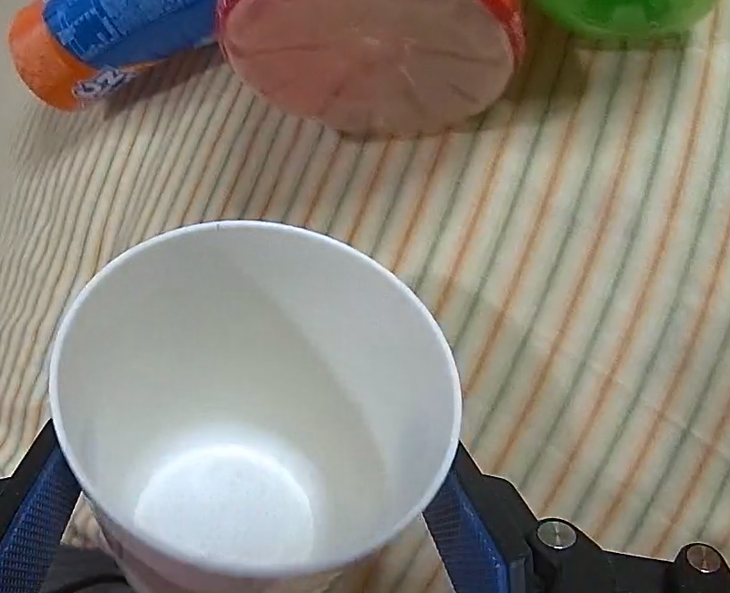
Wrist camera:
> Let me know the depth of pixel (369, 282). Give it in millimetres.
Somewhere near 109 mm.
> how far away is pixel (705, 392) from the camera in this shot
Give it in millimetres.
Approximately 129 mm.
> how far away is pixel (429, 160) from the camera in this shot
Give it in millimetres.
171 mm, roughly.
> From where the camera sits, does pixel (30, 285) lie nearer than pixel (687, 145)?
No.
> For this image, determine the depth of pixel (178, 113). Give it in millimetres.
Around 222 mm.
> Tell me the distance from the camera to pixel (527, 234). Give it in millimetres.
About 156 mm from the camera.
> If you stretched a string from pixel (705, 392) straight to pixel (429, 160), how long would it be, in millimetres?
They're about 109 mm apart.
> In the actual world, pixel (30, 285) is how far from pixel (178, 113), in millimetres?
My estimate is 123 mm.
